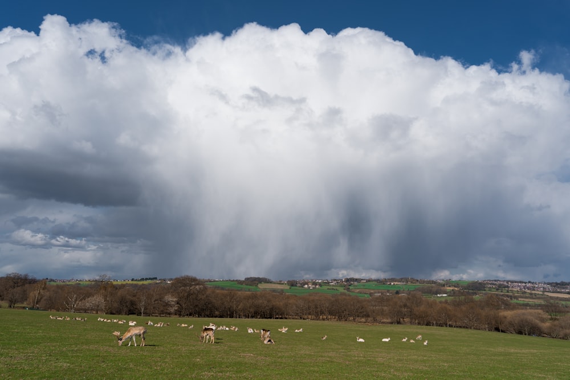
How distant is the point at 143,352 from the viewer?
1042 inches

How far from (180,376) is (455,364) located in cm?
2737

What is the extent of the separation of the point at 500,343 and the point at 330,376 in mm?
66647

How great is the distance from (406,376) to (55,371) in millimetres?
22894

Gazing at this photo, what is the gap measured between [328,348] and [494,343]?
49409 mm

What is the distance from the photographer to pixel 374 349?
43312 millimetres

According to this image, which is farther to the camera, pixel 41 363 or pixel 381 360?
pixel 381 360

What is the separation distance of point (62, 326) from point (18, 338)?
17069mm

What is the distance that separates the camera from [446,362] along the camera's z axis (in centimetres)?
3453

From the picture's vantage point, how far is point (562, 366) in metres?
36.0

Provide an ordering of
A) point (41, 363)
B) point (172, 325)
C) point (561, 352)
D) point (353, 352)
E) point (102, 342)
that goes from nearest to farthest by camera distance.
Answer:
1. point (41, 363)
2. point (102, 342)
3. point (353, 352)
4. point (561, 352)
5. point (172, 325)

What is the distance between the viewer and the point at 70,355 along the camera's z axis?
906 inches

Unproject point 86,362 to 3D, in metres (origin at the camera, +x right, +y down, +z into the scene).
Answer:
(-12.84, 11.16, 21.23)

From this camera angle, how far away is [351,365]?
2828cm

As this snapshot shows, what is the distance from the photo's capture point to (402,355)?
127 feet

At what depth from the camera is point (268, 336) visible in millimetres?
43812

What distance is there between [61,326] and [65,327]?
1.79 meters

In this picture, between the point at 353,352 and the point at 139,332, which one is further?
the point at 353,352

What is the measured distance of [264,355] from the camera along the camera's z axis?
30.2m

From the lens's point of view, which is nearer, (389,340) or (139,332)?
(139,332)

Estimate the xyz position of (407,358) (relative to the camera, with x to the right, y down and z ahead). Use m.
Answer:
(13.32, 18.29, 35.62)

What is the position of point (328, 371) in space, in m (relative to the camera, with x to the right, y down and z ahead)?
(3.27, 13.59, 24.64)

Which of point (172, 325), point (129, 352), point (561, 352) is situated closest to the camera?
point (129, 352)
